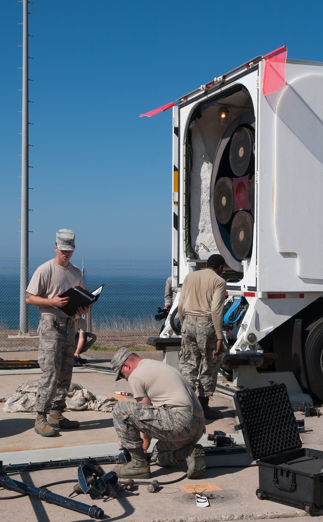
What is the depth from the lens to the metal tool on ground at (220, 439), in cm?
474.6
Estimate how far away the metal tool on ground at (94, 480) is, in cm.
360.7
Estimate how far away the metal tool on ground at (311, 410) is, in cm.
598.8
